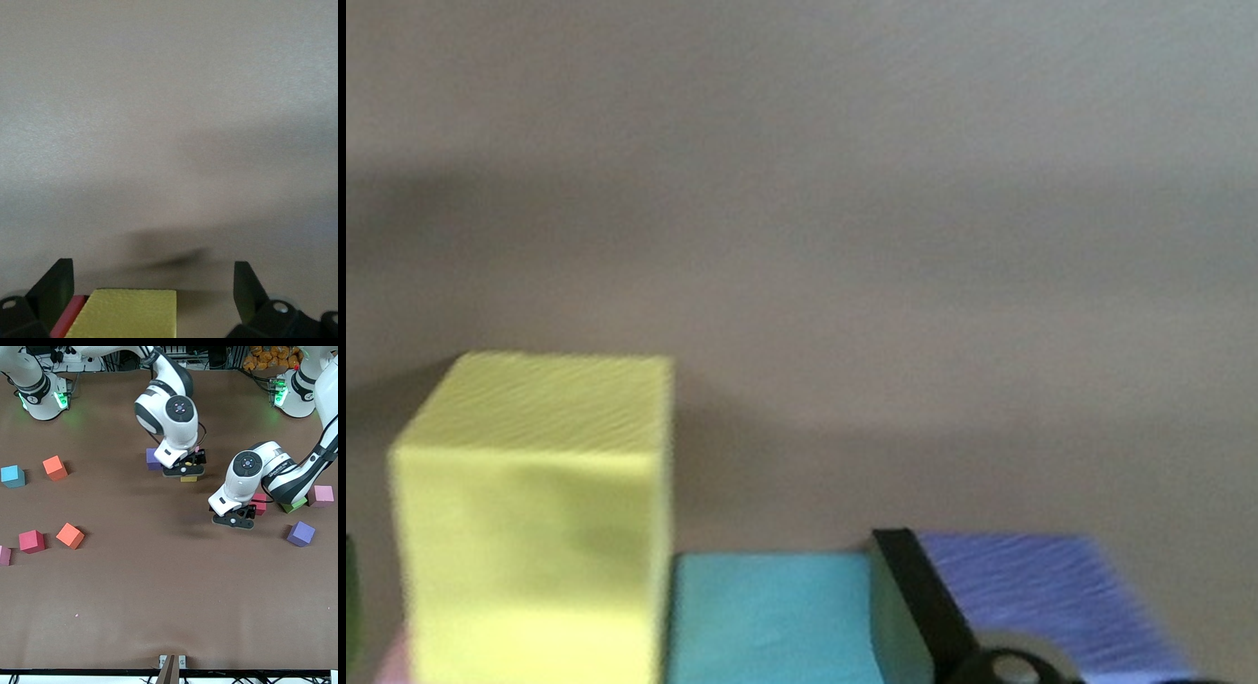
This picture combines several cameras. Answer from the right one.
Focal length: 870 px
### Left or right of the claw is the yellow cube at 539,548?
left

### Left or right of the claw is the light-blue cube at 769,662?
right

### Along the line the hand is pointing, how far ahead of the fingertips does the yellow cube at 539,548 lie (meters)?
Approx. 0.035 meters.

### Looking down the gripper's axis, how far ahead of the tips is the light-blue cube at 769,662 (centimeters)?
4.7 centimeters along the approach axis.

